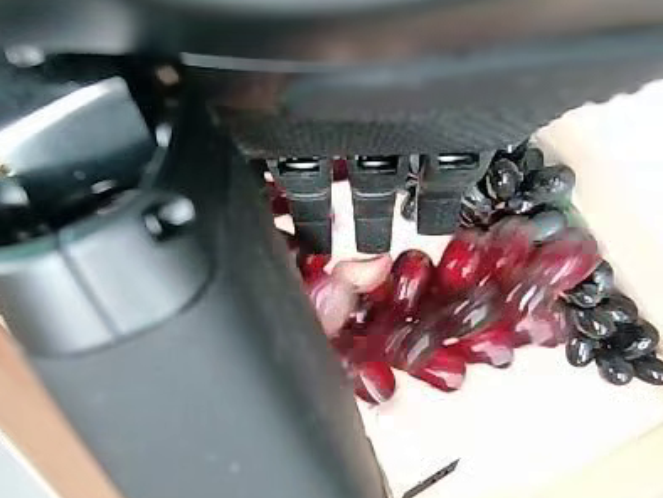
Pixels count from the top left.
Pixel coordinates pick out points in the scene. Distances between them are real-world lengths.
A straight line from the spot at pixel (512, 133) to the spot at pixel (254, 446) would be 5.8 centimetres long.
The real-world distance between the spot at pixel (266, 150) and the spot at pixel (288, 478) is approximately 5.2 centimetres.
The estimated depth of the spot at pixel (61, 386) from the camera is 5.3 centimetres.
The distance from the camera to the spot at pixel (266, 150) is 8.0 centimetres.
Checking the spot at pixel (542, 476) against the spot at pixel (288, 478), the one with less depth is the spot at pixel (288, 478).
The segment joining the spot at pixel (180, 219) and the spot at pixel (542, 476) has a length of 41.5 centimetres.
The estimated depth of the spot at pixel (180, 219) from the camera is 5.3 centimetres.
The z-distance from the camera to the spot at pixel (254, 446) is 7.2 centimetres.
